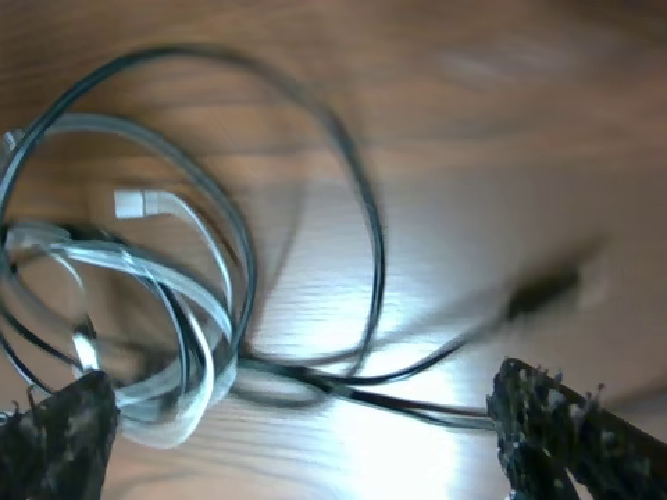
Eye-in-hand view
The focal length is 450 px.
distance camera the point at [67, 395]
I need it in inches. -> 3.0 inches
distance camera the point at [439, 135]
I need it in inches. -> 7.9 inches
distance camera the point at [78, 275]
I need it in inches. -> 10.9 inches
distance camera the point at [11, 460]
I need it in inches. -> 2.4 inches
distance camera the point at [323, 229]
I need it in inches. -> 8.9 inches
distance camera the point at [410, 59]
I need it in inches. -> 7.7 inches
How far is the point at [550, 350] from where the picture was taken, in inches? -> 8.5 inches
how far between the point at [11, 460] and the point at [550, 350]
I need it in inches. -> 8.4 inches
